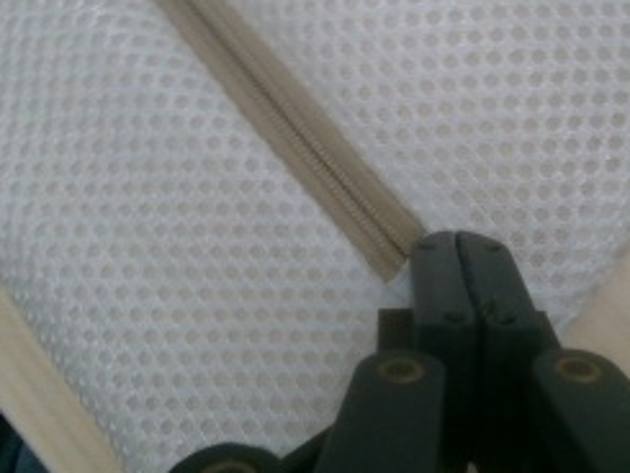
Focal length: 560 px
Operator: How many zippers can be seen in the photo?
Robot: One zipper
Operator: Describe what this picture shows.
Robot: A dark gripper with closed jaws is at the end of a tan zipper strip lying on white mesh fabric, with pale wood-coloured surfaces at the lower corners.
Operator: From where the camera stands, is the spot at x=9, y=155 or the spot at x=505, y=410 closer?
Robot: That would be the spot at x=505, y=410.
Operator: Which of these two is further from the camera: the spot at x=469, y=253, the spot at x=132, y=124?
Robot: The spot at x=132, y=124, I'd say.
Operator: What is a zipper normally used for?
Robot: It is used to fasten and unfasten two edges of fabric, such as on a bag or a garment.
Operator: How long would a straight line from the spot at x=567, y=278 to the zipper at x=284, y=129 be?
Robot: My estimate is 5.8 cm.
